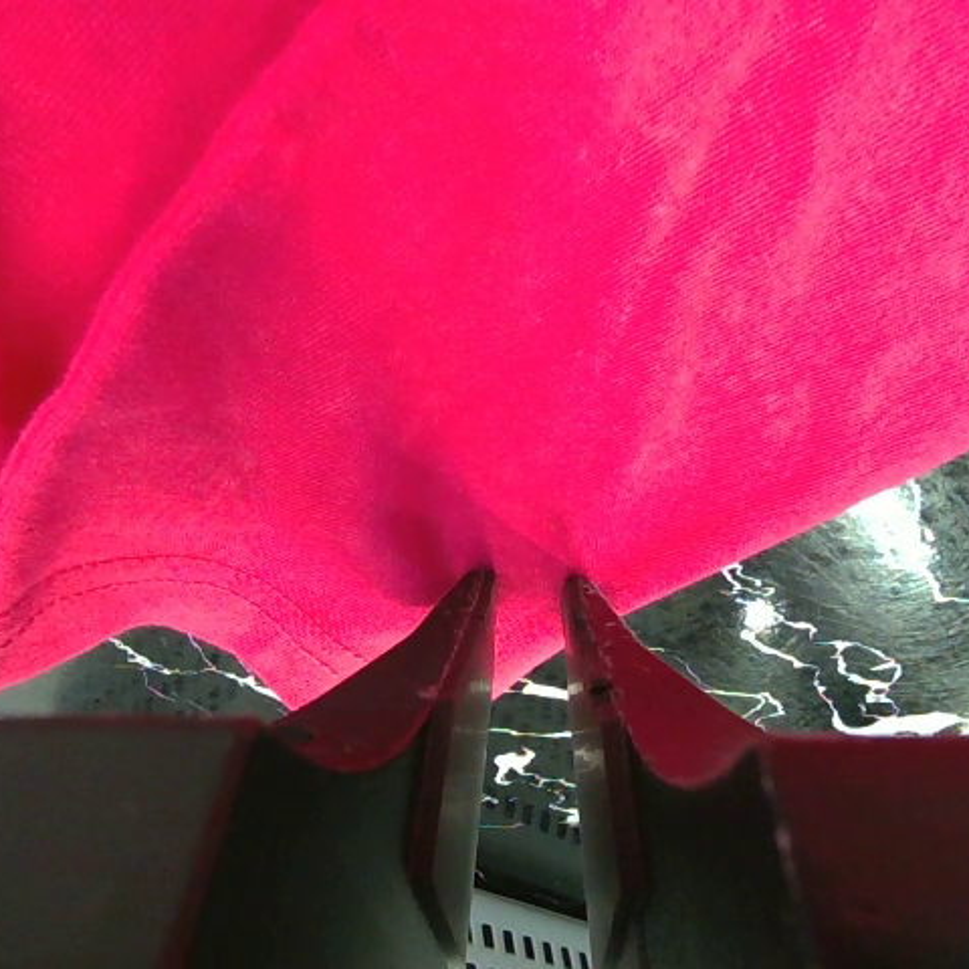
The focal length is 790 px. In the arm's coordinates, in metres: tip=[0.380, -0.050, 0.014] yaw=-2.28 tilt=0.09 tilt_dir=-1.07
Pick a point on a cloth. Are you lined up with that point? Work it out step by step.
Cloth: at (307, 311)
Going straight down, the gripper lands at: (527, 593)
Error right in the picture: about -0.029 m
Error up in the picture: about 0.062 m
Picture right, in the arm's axes = (cos(yaw), sin(yaw)) = (cos(-2.28), sin(-2.28)) = (-0.651, -0.759)
Picture up, in the arm's axes = (-sin(yaw), cos(yaw)) = (0.759, -0.651)
Move = error right * picture right + error up * picture up = -0.029 * (-0.651, -0.759) + 0.062 * (0.759, -0.651) = (0.066, -0.018) m
Goal = tip + move = (0.380, -0.050) + (0.066, -0.018) = (0.446, -0.068) m
Length of the move = sqrt(0.066^2 + (-0.018)^2) = 0.068 m
Lined up (within 0.02 m)? 0.068 >= 0.02, so no
